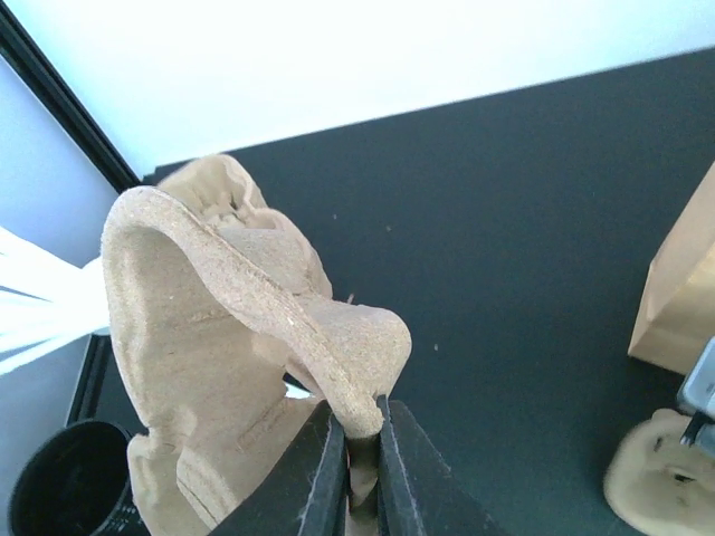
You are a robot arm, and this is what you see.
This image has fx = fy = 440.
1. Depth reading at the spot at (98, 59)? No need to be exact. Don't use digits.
Fifty-six centimetres.
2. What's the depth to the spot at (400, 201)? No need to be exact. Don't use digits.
Fifty-six centimetres.
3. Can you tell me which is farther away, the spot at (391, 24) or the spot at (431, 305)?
The spot at (391, 24).
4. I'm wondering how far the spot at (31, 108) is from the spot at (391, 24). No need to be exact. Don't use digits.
Forty-seven centimetres.
